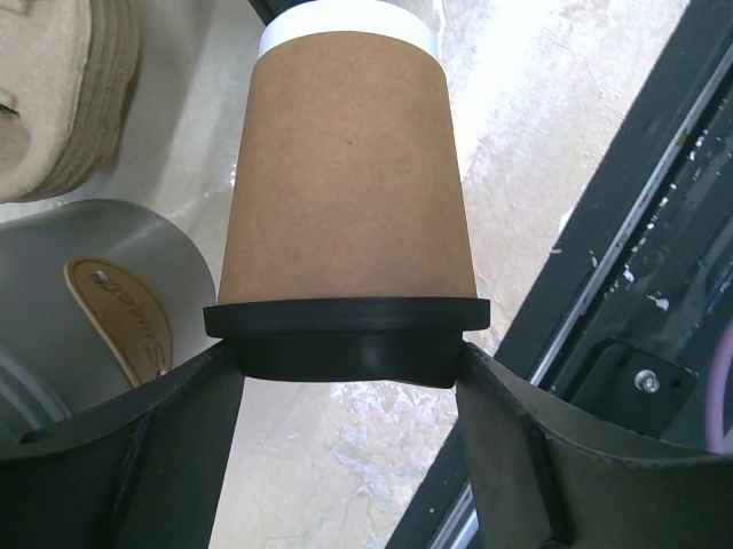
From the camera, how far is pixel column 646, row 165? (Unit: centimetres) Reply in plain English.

Seen from the camera, pixel column 646, row 165 lies at a depth of 24.4 cm.

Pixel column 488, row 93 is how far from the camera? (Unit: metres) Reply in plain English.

The z-distance from the camera to pixel column 488, row 93 is 0.224 m.

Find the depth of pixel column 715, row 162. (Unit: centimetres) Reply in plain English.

The depth of pixel column 715, row 162 is 23.9 cm.

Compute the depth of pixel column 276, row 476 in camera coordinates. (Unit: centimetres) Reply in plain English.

From the lens, pixel column 276, row 476 is about 28.5 cm away.

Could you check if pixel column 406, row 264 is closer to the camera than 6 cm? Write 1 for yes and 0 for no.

0

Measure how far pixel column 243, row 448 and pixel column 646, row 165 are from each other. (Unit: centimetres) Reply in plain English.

The segment joining pixel column 243, row 448 and pixel column 646, row 165 has a length of 28.9 cm.

